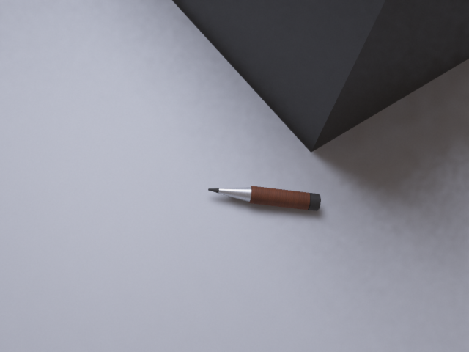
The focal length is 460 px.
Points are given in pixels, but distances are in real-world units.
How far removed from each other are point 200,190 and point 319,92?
0.460 feet

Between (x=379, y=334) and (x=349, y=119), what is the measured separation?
20.5 cm

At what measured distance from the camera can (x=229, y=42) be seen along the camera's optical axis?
1.616 feet

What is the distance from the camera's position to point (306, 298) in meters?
0.385

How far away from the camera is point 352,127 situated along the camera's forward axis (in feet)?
1.599

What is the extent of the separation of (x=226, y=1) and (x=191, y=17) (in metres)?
0.085

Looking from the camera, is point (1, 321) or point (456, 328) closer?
point (1, 321)

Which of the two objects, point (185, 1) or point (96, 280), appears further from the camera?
point (185, 1)

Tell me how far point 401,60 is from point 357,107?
0.190 ft

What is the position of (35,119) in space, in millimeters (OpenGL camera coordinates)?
(-193, 54, -441)

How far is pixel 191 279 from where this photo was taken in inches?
14.96

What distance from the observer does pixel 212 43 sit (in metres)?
0.524

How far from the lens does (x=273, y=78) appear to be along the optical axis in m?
0.457

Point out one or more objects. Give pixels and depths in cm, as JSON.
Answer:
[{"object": "marker", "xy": [273, 196], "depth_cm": 41.3}]

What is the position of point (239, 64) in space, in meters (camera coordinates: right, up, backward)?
(0.005, 0.122, -0.498)

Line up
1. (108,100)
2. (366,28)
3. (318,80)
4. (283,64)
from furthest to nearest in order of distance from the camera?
1. (108,100)
2. (283,64)
3. (318,80)
4. (366,28)

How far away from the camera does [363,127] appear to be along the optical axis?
1.611 feet

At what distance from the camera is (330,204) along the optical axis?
0.435 meters
